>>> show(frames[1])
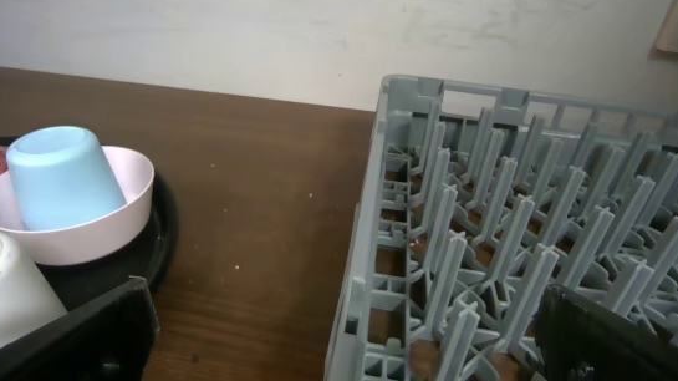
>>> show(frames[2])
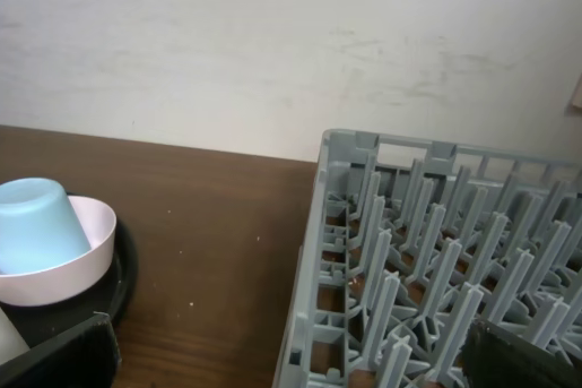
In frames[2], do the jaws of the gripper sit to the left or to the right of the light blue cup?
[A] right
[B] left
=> A
